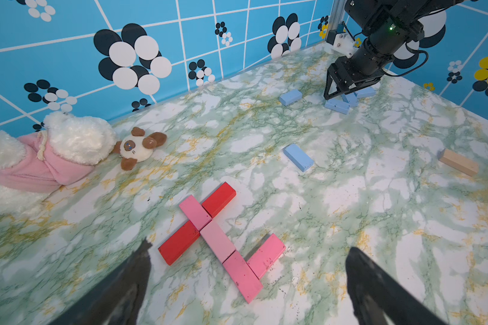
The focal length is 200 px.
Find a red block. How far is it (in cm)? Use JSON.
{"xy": [216, 202], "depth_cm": 36.8}
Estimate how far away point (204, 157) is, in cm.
45.1
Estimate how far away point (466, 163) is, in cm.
41.6
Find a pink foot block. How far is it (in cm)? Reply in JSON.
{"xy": [271, 249], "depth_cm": 31.8}
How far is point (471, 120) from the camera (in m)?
0.52
